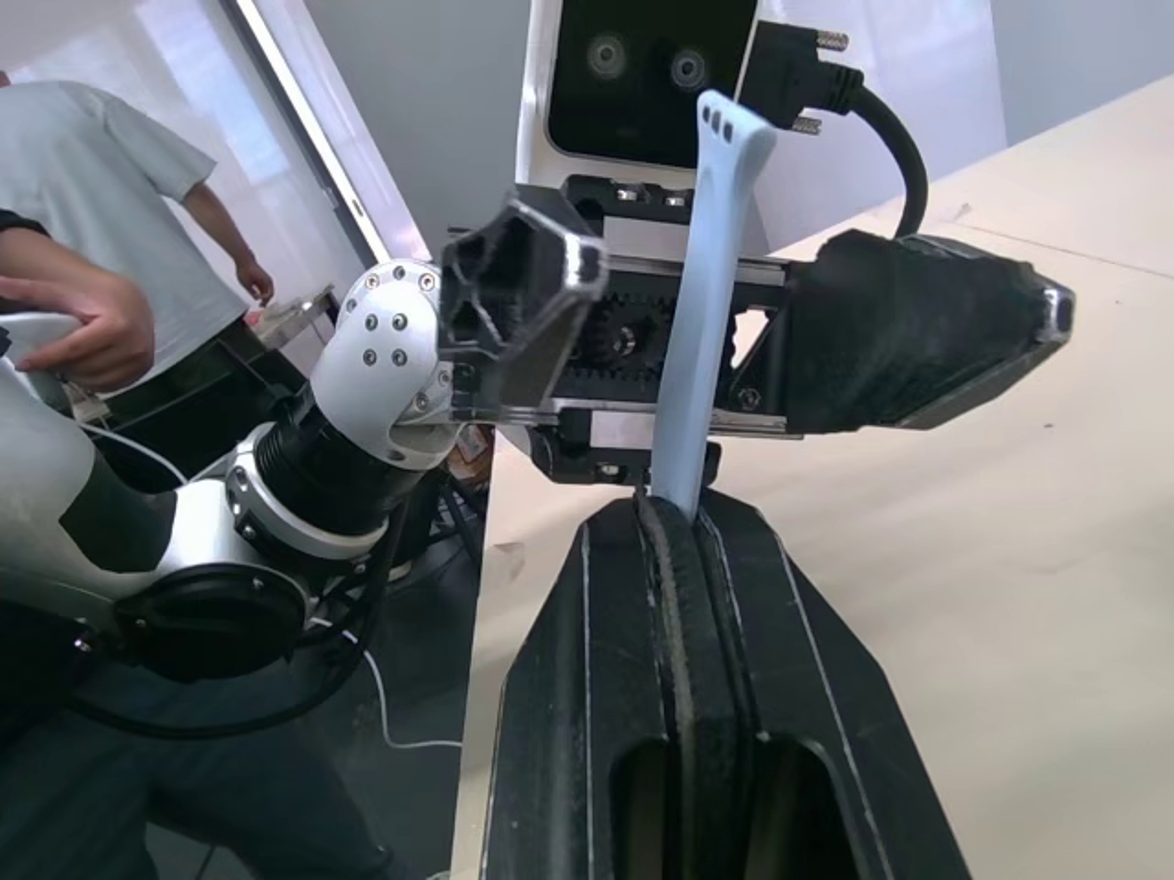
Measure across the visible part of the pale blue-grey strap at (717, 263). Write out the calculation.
Physical span ≈ 4.5 cm
Edges: (683, 513), (739, 104)
Apparent span = sqrt((739 - 683)^2 + (513 - 104)^2) = 413 px
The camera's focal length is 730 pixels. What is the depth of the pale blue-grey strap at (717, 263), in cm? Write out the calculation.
Depth = focal length * physical span / apparent span = 730 * 4.5 / 413 = 8.0 cm
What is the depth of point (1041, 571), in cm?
24.0
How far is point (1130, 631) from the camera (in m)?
0.209
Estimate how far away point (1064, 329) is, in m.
0.092
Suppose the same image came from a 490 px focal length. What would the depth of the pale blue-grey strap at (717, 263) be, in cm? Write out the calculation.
Depth = focal length * physical span / apparent span = 490 * 4.5 / 413 = 5.3 cm
